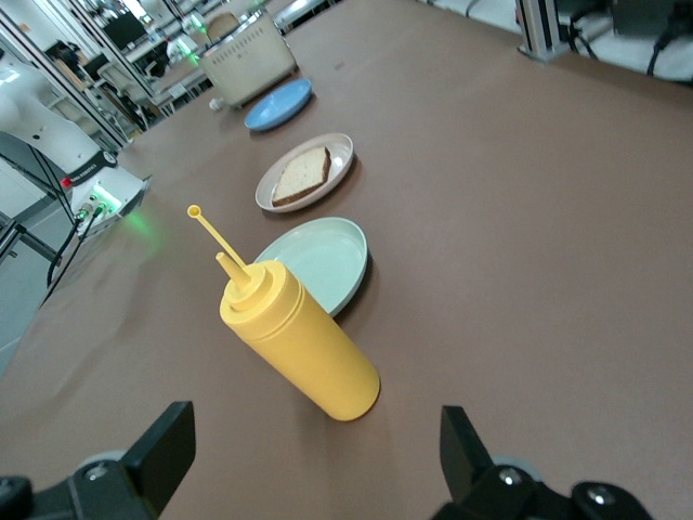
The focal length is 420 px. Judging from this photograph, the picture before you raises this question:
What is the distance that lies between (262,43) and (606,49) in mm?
903

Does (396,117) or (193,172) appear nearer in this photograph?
(396,117)

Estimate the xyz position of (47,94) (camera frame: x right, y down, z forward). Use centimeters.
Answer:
(-75.6, -41.8, 103.8)

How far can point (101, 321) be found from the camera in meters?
0.776

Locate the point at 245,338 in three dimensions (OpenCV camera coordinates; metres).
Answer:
(-0.075, 0.055, 0.301)

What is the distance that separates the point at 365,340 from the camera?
44.9 centimetres

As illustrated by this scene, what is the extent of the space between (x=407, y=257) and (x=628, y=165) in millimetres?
253

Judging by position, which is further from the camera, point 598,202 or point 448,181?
point 448,181

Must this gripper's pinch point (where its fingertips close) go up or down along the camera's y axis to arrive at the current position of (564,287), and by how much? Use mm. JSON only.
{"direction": "up", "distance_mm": 36}

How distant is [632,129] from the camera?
1.537 ft

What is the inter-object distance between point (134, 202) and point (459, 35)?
92.9 cm

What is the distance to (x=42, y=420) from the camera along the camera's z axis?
0.647m

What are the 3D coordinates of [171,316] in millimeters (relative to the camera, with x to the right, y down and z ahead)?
(-284, 88, 668)

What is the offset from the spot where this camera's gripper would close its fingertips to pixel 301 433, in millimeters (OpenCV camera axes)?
(-36, 108, 244)

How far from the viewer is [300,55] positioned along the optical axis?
1363 mm

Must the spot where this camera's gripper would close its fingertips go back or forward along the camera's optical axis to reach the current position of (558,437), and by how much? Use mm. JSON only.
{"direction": "forward", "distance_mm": 140}

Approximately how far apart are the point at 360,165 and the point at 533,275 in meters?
0.382

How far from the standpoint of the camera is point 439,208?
0.536m

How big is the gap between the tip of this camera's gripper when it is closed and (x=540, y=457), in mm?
218

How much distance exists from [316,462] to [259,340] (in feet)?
0.512

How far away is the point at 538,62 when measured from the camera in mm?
654

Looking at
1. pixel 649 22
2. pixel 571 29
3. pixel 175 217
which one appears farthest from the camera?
pixel 175 217

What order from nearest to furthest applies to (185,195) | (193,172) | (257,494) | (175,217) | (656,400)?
1. (656,400)
2. (257,494)
3. (175,217)
4. (185,195)
5. (193,172)

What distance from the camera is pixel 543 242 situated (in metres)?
0.425

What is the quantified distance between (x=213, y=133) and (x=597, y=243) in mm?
1119

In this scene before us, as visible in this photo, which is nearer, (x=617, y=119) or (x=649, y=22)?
(x=617, y=119)

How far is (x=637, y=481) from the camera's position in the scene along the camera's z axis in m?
0.266
